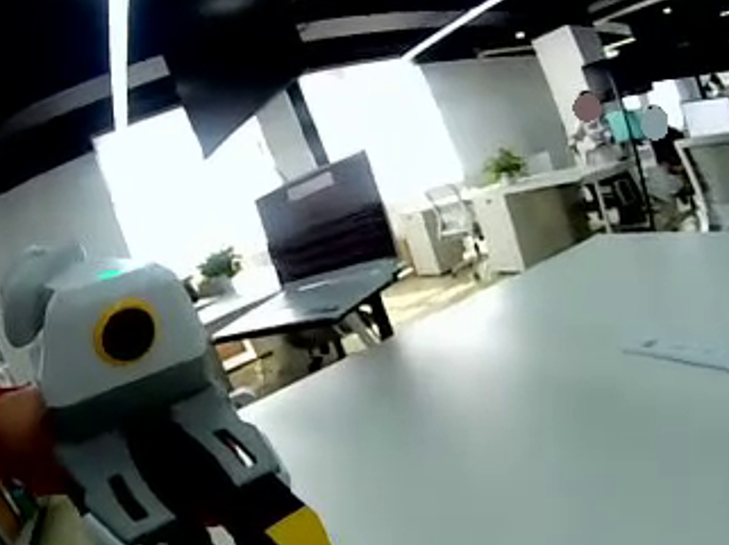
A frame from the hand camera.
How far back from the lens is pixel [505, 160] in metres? About 4.48 m
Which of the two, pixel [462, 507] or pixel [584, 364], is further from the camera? Pixel [584, 364]
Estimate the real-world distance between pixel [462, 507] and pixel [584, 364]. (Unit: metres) About 0.27 m
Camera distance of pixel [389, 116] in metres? About 4.99 m
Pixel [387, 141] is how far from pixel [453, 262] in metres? About 1.44 m
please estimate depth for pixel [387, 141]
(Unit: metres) About 4.96 m
